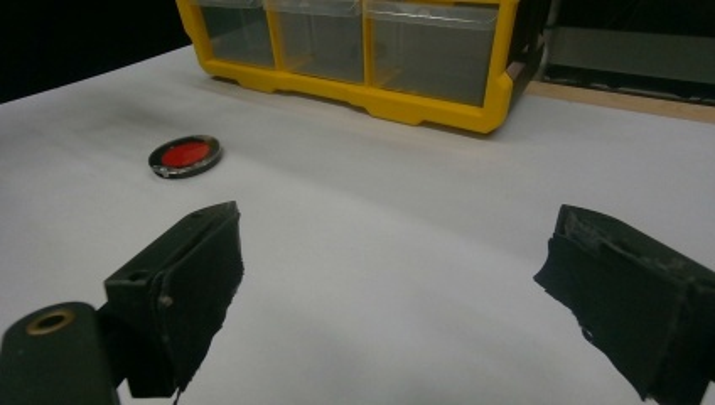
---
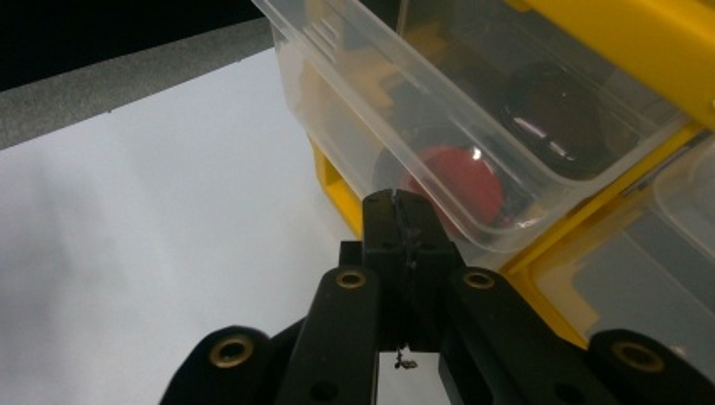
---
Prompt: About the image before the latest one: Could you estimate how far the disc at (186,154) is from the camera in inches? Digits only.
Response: 12.7

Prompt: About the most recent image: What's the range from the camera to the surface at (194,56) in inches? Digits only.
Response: 46.9

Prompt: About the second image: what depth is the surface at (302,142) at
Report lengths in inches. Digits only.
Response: 12.2

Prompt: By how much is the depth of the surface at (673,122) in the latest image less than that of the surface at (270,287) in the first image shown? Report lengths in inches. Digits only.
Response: 5.8

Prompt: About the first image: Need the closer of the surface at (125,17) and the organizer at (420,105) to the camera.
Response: organizer at (420,105)

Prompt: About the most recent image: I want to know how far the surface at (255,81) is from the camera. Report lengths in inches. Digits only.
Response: 13.5

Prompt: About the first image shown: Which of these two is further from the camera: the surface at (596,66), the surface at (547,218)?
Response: surface at (596,66)

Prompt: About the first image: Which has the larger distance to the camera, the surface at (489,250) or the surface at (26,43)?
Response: surface at (26,43)

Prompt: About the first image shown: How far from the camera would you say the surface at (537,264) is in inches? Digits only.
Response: 8.3

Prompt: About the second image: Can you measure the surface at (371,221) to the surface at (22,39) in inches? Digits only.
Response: 51.2

